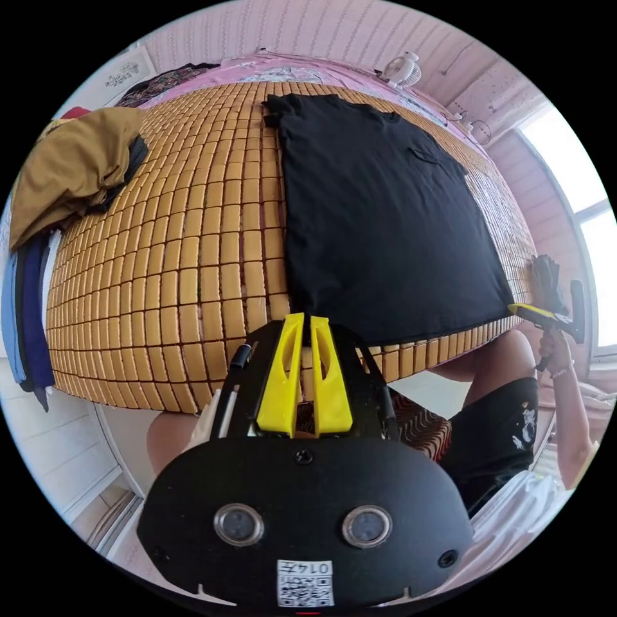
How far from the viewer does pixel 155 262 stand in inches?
6.08

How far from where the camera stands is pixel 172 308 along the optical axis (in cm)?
15.3

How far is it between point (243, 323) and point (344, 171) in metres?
0.24

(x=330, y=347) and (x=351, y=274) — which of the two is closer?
(x=330, y=347)

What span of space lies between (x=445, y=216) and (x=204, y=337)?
40.3cm

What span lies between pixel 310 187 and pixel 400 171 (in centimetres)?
19.3

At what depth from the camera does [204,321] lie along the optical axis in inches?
6.31

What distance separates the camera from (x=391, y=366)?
19.3 cm

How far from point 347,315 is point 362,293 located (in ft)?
0.10

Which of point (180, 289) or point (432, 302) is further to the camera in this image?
point (432, 302)

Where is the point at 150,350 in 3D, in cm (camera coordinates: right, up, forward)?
(-17.2, -3.9, 14.5)

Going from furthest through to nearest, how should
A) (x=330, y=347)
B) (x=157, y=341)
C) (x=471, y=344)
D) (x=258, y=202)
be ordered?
(x=471, y=344) > (x=258, y=202) > (x=157, y=341) > (x=330, y=347)

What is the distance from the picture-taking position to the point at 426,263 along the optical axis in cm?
21.2

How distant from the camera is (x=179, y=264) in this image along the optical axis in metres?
0.16

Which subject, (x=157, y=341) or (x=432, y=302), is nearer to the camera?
(x=157, y=341)

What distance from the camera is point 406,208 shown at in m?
0.22

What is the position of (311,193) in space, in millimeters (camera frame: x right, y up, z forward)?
(0, 146, 190)

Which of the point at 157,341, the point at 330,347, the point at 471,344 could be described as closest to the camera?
the point at 330,347

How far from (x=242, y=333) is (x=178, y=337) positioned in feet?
0.23

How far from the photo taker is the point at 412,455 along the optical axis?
0.142ft

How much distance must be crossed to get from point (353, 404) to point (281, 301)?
0.429 ft

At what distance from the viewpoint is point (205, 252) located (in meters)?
0.17

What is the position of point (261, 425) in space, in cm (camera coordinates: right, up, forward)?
(-1.9, -4.2, 5.9)
